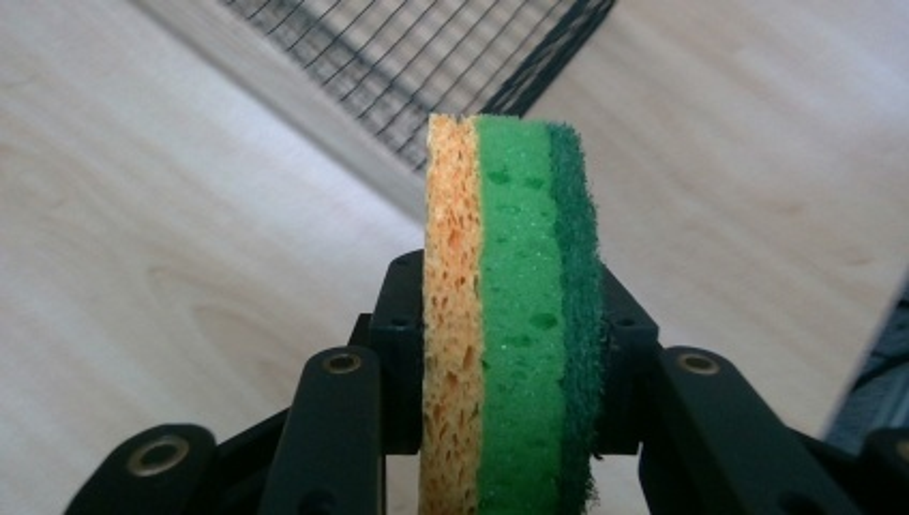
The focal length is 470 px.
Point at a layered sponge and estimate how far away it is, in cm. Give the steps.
Pixel: (513, 299)
Opposite edges: (426, 314), (602, 318)
Size in pixels = sqrt((602 - 426)^2 + (318 - 314)^2) = 176 px
Actual size: about 2.7 cm
Distance = focal length * actual size / size in pixels = 470 * 2.7 / 176 = 7.2 cm
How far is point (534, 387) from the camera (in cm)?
6.9
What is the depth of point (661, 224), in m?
0.23
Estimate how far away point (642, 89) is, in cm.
24.6
